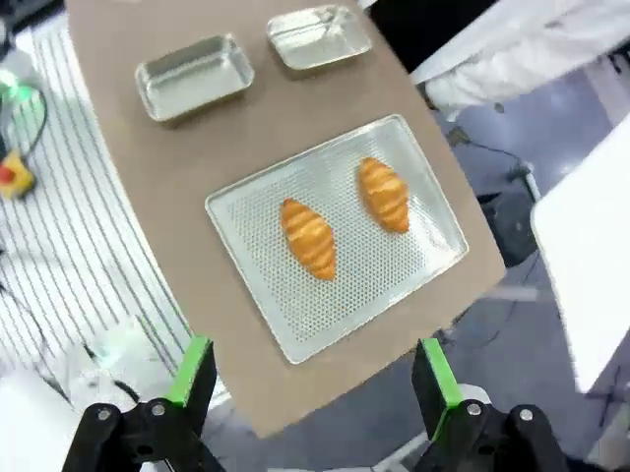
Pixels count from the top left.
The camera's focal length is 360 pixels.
Question: Perspective aside, which is larger in reality, the croissant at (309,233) or the perforated metal tray at (309,312)?
A: the croissant
B: the perforated metal tray
Answer: B

Question: Toward the perforated metal tray at (309,312) in the image: is the croissant moved up or down?
A: down
B: up
Answer: A

